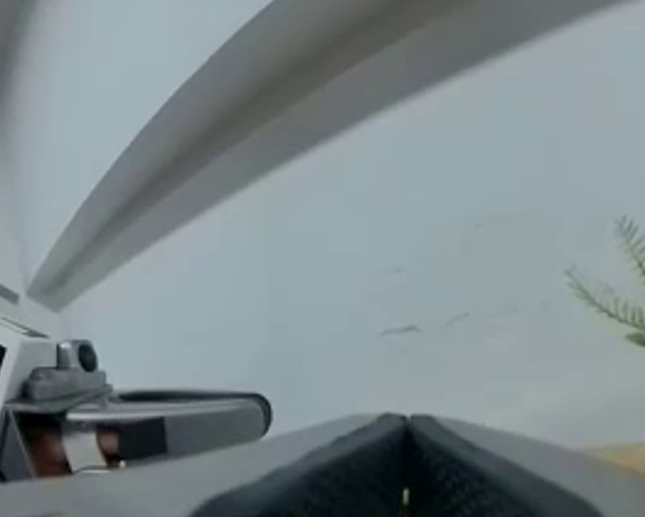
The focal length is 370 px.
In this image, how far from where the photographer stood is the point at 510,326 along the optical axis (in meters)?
0.48

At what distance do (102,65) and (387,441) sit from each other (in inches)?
44.22

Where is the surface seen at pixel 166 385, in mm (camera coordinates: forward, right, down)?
(1229, -531, 422)

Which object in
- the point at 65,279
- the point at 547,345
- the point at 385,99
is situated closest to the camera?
the point at 547,345

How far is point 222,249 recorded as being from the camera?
88.1 cm

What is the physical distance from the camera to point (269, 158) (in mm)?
736

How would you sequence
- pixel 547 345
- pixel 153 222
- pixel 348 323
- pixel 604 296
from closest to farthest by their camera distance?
pixel 604 296 → pixel 547 345 → pixel 348 323 → pixel 153 222

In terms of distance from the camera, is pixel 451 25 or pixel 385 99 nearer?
pixel 451 25

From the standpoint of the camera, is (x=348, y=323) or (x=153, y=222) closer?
(x=348, y=323)

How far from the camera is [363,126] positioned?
1.925ft

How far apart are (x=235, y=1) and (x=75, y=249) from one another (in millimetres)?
1381

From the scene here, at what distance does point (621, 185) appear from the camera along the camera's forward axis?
0.36 m

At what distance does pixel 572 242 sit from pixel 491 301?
0.14 metres

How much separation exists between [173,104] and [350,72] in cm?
34.0

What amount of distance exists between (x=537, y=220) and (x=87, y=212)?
1.23 metres

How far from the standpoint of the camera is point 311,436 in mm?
100

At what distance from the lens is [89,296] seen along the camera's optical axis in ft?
5.31

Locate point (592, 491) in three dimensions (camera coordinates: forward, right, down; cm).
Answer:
(5.7, 5.3, 5.0)

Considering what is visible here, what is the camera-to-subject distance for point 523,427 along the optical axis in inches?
19.40

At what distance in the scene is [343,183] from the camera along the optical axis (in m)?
0.63

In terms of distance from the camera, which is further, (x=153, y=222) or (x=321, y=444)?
(x=153, y=222)

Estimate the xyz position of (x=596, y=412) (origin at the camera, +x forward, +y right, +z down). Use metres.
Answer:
(0.417, 0.376, 0.230)

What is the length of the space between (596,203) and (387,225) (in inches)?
12.43
